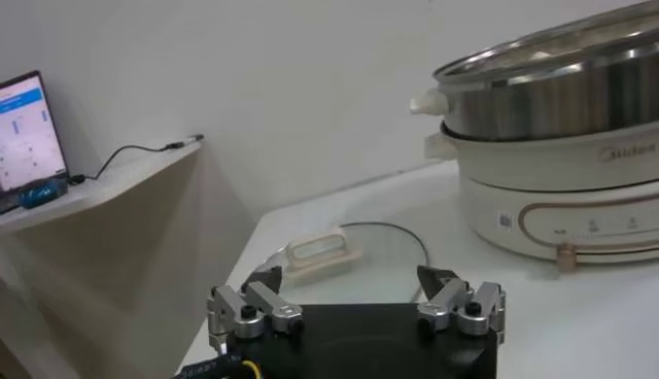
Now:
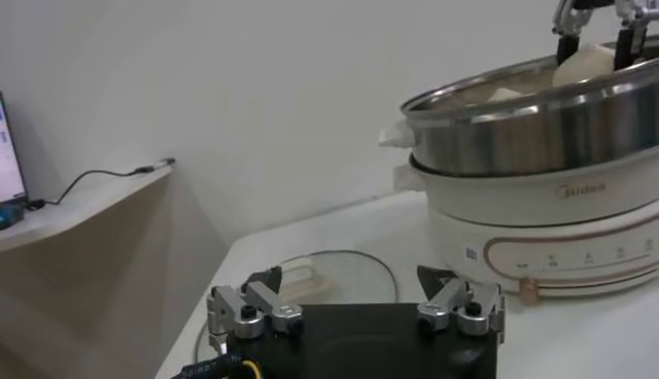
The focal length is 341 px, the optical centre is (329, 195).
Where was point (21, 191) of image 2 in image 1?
[62, 167]
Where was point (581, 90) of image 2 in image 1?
[631, 44]
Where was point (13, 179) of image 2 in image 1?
[55, 156]
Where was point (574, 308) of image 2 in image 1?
[613, 275]
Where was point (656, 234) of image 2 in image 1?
out of view
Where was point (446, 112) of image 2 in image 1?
[481, 75]
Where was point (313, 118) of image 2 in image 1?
[339, 92]
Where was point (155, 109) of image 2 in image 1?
[184, 86]
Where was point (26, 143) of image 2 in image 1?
[65, 122]
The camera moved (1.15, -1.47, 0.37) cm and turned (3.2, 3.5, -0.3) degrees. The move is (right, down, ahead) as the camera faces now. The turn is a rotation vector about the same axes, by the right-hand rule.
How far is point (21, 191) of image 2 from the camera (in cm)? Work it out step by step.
Match in image 1: (62, 167)
Lens distortion: small
With the camera's turn undone = (62, 167) rotated by (-3.2, -3.5, 0.3) degrees = (28, 184)
Parallax in x = 28 - 21 = 7 px, too small to triangulate
Estimated depth ≈ 69.8 cm
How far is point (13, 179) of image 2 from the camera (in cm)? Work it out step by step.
Match in image 1: (55, 156)
Lens distortion: small
With the camera's turn undone = (55, 156) rotated by (-3.2, -3.5, 0.3) degrees = (21, 172)
Parallax in x = 21 - 13 = 8 px, too small to triangulate
Estimated depth ≈ 69.6 cm
